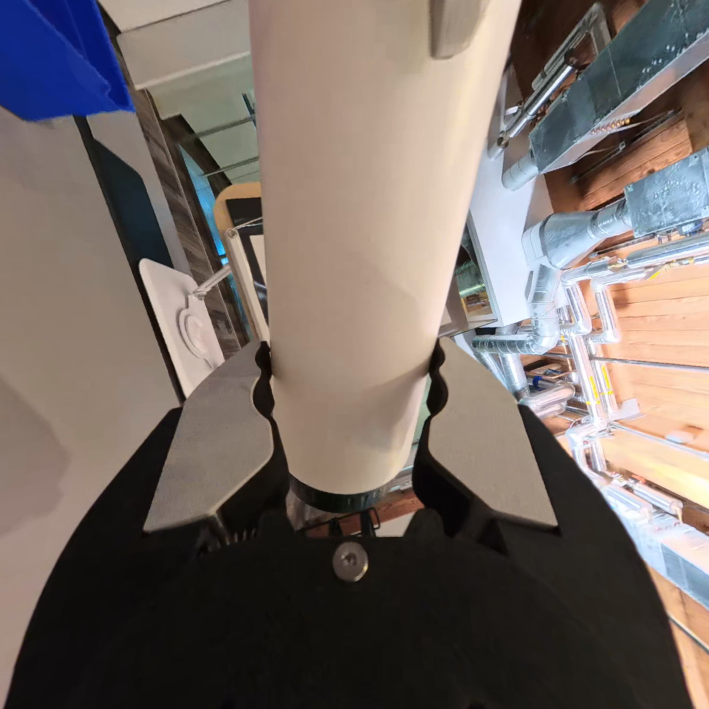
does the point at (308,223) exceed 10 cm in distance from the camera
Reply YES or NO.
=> NO.
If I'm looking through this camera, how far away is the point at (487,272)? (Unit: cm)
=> 276.1 cm.
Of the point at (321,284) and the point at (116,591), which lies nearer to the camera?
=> The point at (116,591).
